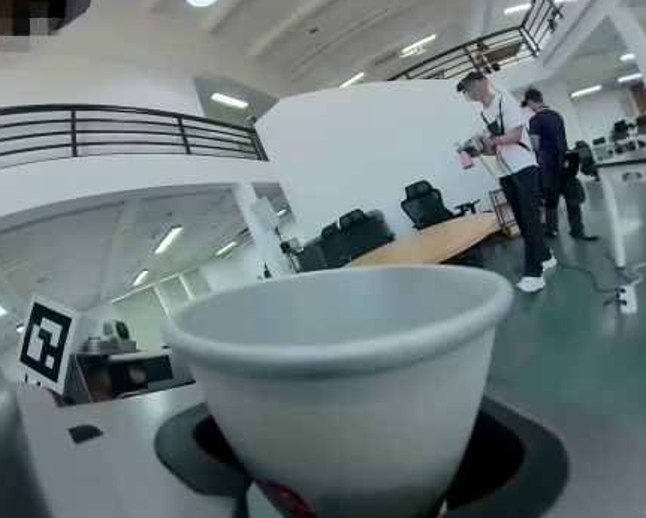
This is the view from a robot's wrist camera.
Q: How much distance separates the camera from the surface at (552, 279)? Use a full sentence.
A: The distance from the camera to the surface at (552, 279) is 118 centimetres.
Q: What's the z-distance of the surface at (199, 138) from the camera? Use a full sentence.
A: The camera is separated from the surface at (199, 138) by 314 centimetres.
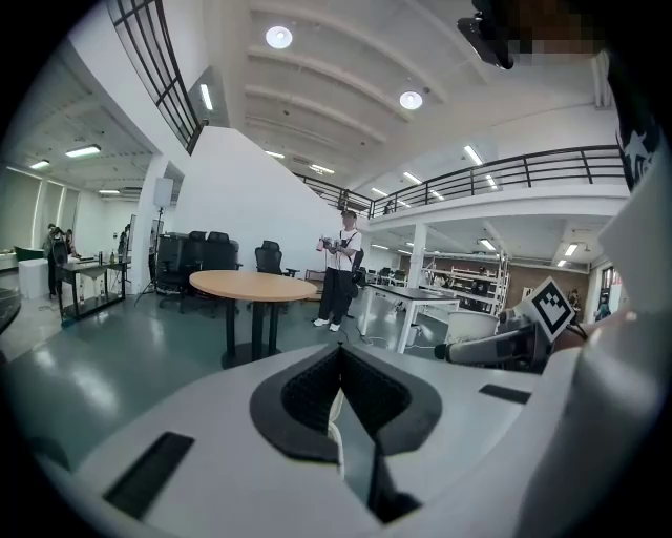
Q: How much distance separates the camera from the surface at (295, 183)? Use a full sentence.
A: The distance from the camera to the surface at (295, 183) is 319 centimetres.
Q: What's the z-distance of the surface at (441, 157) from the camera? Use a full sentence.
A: The camera is separated from the surface at (441, 157) by 430 centimetres.
